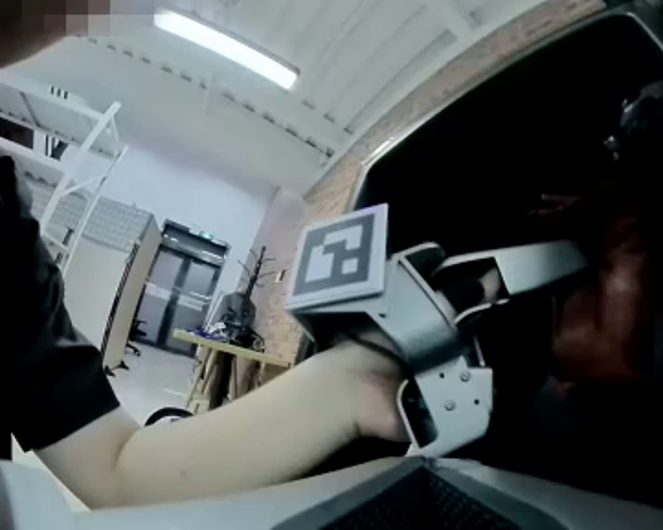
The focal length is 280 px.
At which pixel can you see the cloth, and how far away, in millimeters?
(616, 309), 102 millimeters

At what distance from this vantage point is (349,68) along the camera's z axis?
205.7 centimetres

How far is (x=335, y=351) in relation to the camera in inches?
6.60

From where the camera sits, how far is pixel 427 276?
148 mm

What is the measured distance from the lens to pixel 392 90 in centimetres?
203.7

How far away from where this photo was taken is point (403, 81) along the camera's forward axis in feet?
6.343

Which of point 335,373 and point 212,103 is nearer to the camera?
point 335,373

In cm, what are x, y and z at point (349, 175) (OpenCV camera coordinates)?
(10.8, -62.4, 195.9)

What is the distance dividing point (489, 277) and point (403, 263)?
0.163 feet

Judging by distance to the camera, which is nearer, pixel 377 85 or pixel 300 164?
pixel 377 85

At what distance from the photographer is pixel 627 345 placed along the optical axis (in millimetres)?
94

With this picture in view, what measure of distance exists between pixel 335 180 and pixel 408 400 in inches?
88.56

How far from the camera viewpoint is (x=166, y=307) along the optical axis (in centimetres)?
472.2

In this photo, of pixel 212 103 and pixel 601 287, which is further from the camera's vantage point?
pixel 212 103

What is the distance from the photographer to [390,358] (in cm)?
14.6

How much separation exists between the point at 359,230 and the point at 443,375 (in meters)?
0.097

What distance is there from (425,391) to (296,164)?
3088 mm

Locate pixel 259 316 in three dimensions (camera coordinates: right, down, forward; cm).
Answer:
(-68.2, 46.3, 266.9)
